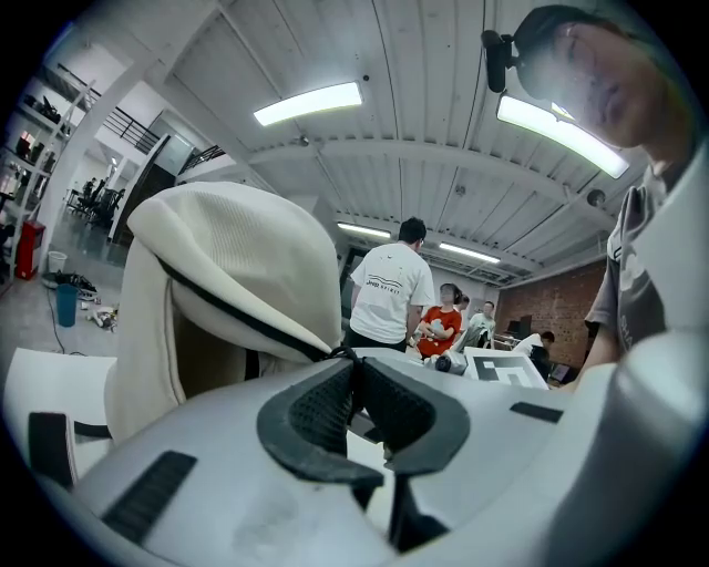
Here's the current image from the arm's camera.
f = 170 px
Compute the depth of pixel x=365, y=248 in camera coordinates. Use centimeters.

Approx. 463.3 centimeters.

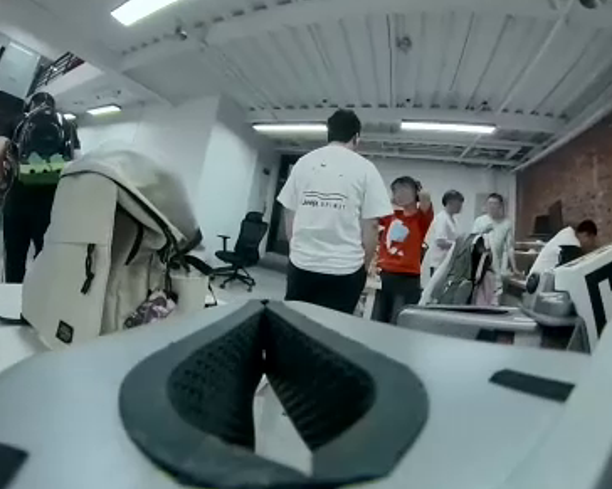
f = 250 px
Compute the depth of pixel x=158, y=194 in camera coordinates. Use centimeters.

Approx. 37.8 centimeters.

